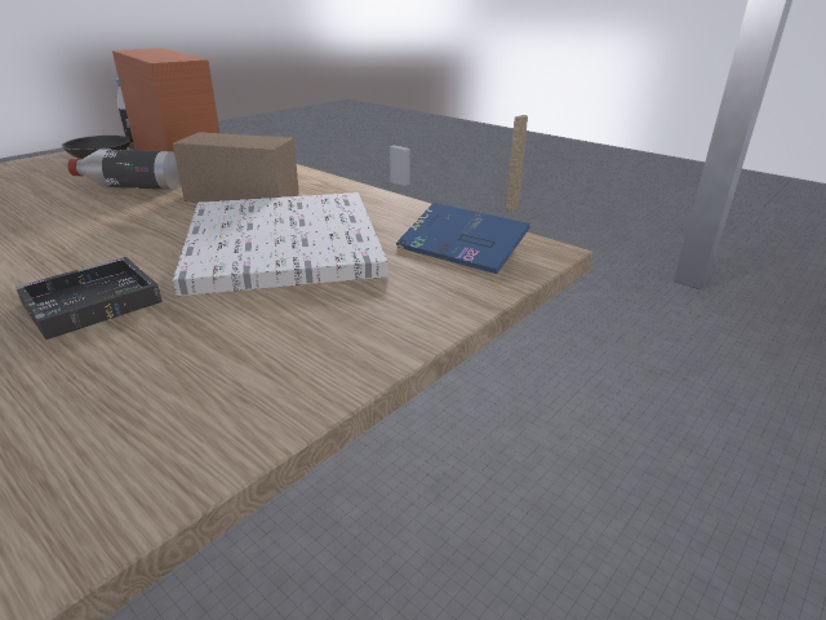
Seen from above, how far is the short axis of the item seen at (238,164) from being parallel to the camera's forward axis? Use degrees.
12
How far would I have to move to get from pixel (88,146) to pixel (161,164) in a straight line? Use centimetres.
35.6
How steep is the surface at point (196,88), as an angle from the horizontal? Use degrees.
90
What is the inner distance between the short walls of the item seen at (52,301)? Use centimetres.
9.9
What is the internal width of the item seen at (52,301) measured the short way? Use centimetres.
8.2
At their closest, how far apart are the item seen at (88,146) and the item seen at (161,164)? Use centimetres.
11.0
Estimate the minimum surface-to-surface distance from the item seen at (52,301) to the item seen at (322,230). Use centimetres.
1.6
